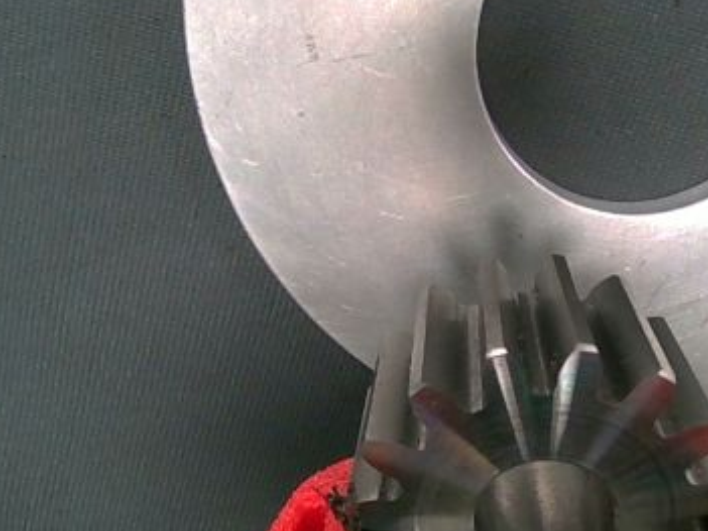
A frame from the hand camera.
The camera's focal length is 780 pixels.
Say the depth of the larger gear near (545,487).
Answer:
Approx. 8.0 centimeters
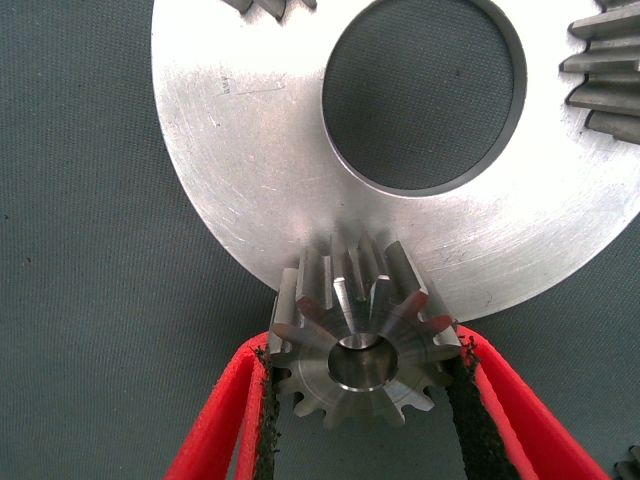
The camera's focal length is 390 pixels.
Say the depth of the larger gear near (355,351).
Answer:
Approx. 9.0 centimeters
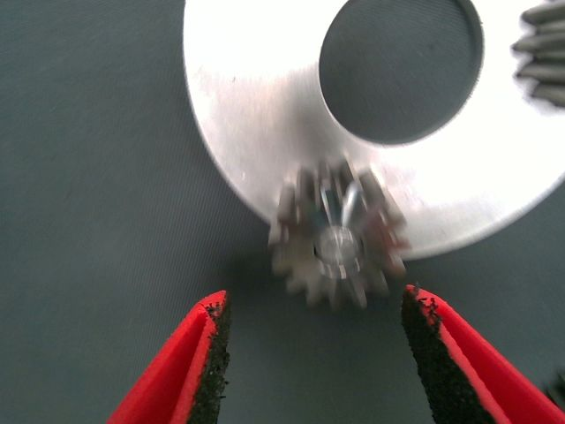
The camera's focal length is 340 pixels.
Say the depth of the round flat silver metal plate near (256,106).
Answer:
Approx. 11.0 centimeters
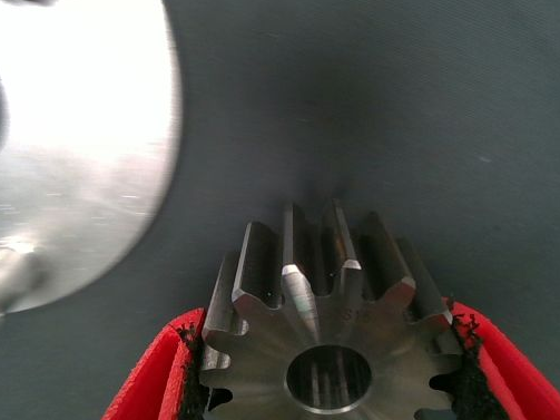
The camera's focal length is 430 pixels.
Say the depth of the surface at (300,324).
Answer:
Approx. 7.5 centimeters
